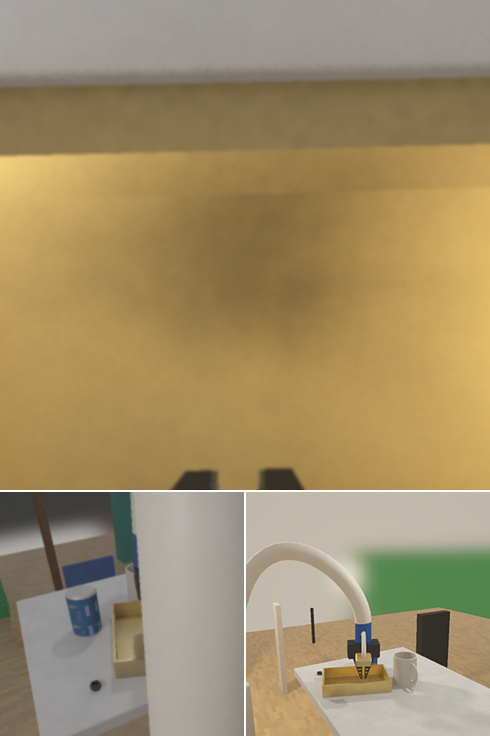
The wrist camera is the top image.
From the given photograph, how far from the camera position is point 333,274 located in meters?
0.136

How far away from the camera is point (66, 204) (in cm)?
13.2

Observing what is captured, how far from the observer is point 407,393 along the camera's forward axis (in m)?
0.147

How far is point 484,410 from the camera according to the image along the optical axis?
148 millimetres

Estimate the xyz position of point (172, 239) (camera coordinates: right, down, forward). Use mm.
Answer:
(-14, -1, 134)

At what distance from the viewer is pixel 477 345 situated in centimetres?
14.1

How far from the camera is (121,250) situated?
13.5 centimetres

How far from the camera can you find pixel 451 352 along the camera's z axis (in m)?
0.142

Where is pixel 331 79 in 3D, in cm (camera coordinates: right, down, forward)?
(1.6, -3.0, 12.3)

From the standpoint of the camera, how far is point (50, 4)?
4.73 inches

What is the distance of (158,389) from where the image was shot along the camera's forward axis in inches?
5.83

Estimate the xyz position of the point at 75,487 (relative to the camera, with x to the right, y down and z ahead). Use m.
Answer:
(-0.038, 0.054, 0.160)
